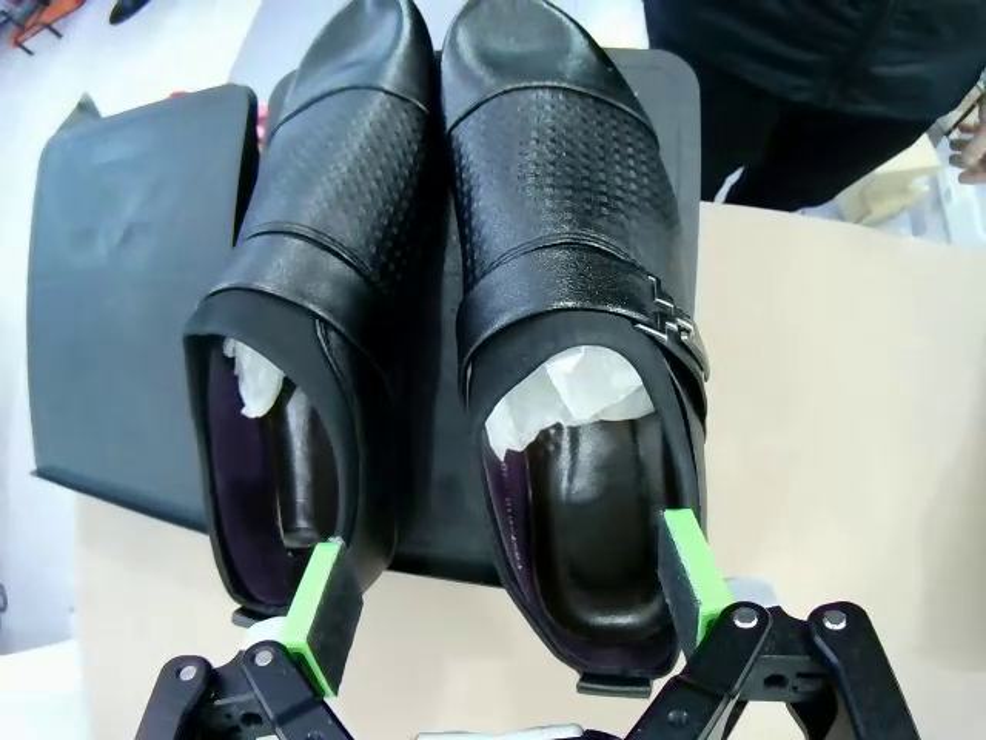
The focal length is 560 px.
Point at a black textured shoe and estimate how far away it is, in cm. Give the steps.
Pixel: (566, 208)
Endpoints: (460, 350), (695, 331)
Apparent size = √((695 − 460)² + (350 − 331)²) = 236 px
Real size ≈ 6.9 cm
Depth = focal length × real size ÷ apparent size = 560 × 6.9 ÷ 236 = 16.4 cm
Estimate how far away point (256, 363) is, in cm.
20.9
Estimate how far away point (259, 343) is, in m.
0.157
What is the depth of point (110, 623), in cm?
35.9
